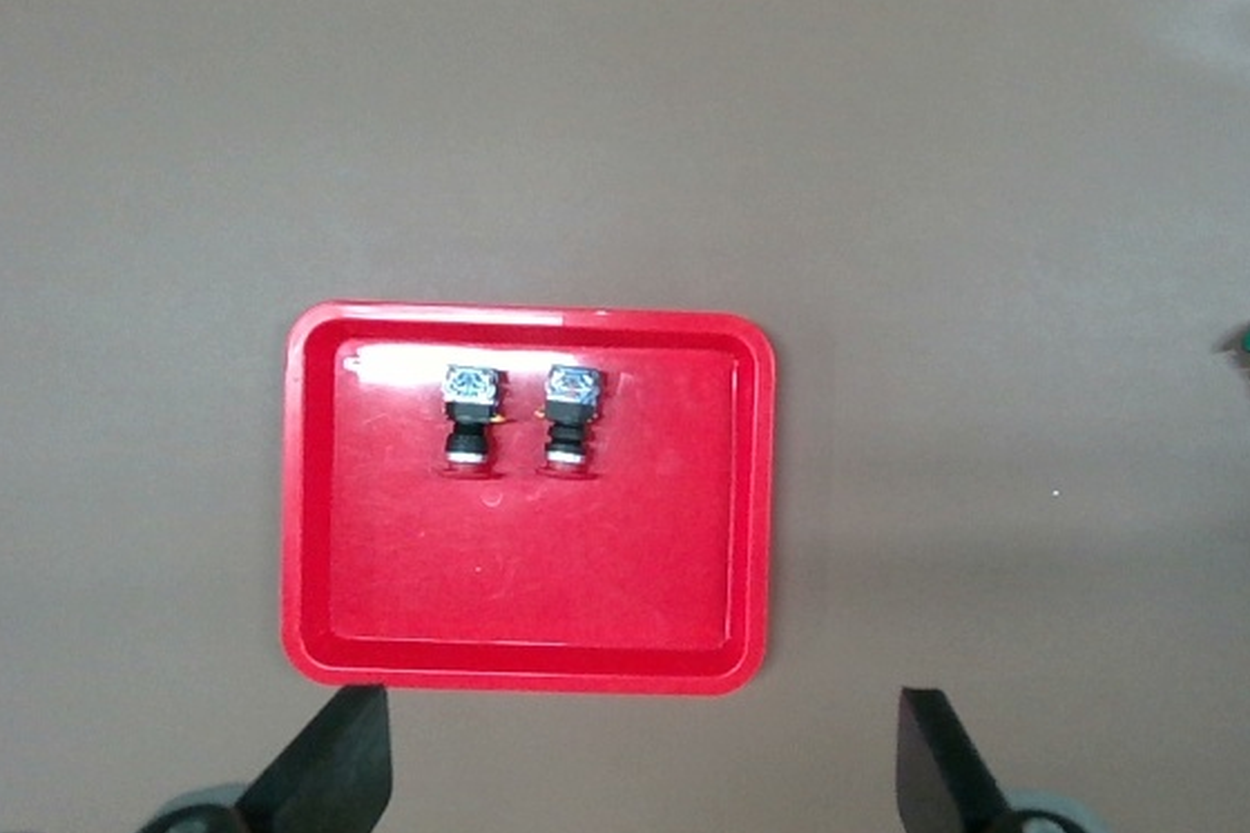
Prompt: The red tray width in millimeters?
Response: Approx. 330 mm

